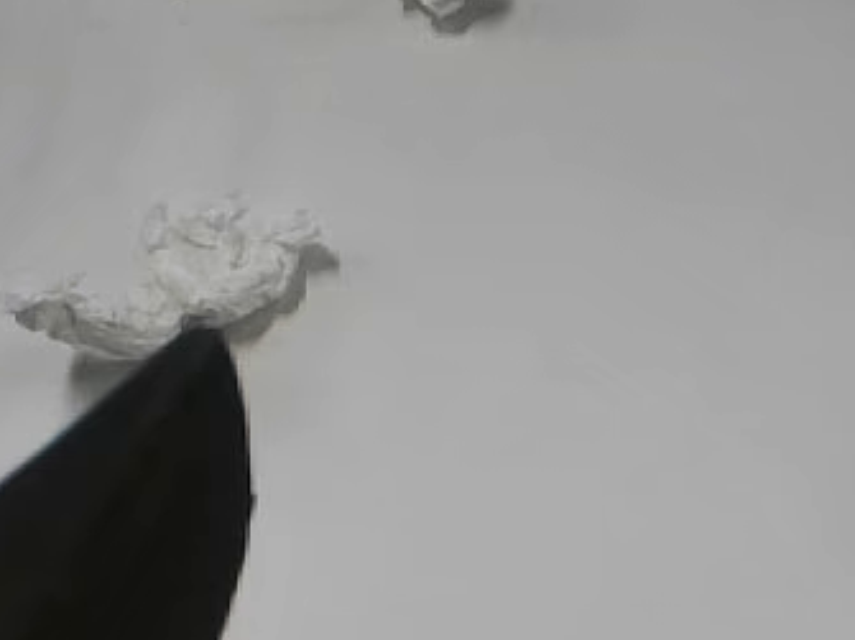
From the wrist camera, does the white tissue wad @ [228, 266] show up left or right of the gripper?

Going by the photo, left.

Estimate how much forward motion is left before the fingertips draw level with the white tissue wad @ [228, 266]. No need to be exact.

Approximately 22 centimetres.

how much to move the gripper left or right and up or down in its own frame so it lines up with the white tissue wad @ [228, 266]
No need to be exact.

The gripper should go 10 centimetres to the left and 11 centimetres down.

